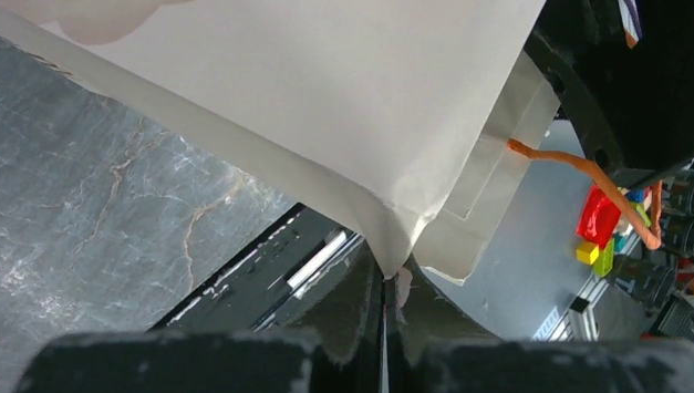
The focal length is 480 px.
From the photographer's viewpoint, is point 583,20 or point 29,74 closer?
point 583,20

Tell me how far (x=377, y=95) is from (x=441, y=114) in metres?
0.01

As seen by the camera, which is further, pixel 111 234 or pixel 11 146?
pixel 111 234

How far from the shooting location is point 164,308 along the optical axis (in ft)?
1.23

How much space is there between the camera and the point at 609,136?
15.7 centimetres

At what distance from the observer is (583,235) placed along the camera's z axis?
2.493 ft

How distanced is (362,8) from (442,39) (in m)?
0.02

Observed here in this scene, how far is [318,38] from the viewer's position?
0.339 ft

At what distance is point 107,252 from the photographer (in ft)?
1.12

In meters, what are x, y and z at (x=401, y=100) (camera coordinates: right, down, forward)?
(0.012, -0.020, 0.099)

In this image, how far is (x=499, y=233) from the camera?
61.7cm

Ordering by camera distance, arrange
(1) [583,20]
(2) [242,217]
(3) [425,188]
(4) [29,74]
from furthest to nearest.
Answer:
(2) [242,217] → (4) [29,74] → (1) [583,20] → (3) [425,188]

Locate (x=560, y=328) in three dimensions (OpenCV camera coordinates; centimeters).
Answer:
(37.2, 22.9, 80.8)

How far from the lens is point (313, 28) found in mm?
104

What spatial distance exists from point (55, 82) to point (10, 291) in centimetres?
13.1

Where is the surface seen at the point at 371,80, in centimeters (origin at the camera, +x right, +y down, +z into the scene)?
(0.5, -2.5, 10.1)

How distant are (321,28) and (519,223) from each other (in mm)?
596

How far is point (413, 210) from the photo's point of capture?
0.10 m

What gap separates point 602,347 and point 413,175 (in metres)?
0.07

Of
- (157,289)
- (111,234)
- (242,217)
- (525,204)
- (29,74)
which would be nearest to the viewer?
(29,74)

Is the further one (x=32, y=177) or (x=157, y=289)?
(x=157, y=289)

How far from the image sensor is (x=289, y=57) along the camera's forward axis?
104 millimetres

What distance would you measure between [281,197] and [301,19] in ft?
1.02
